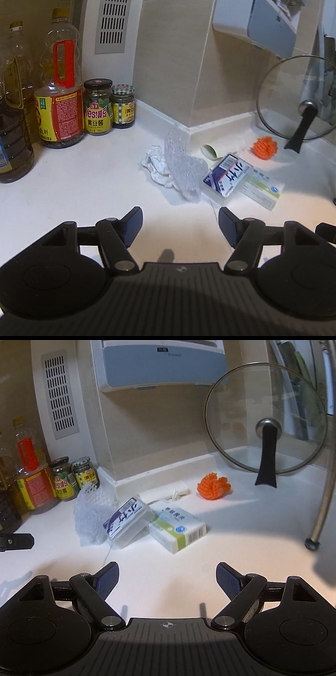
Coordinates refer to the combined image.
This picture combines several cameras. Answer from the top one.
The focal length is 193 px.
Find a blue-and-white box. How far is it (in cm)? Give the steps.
Position in the image: (228, 177)
Edges: (213, 167), (239, 189)
Apparent size = sqrt((239 - 213)^2 + (189 - 167)^2) = 34 px
Actual size ≈ 5.8 cm
Distance = focal length * actual size / apparent size = 193 * 5.8 / 34 = 32.9 cm
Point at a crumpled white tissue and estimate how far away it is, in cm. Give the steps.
Position in the image: (155, 165)
Edges: (149, 149), (164, 187)
Apparent size = sqrt((164 - 149)^2 + (187 - 149)^2) = 41 px
Actual size ≈ 7.3 cm
Distance = focal length * actual size / apparent size = 193 * 7.3 / 41 = 34.4 cm
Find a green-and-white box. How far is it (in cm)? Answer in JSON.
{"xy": [263, 188], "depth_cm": 32.4}
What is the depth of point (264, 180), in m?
0.348
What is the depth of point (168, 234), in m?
0.251
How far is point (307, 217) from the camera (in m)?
0.314
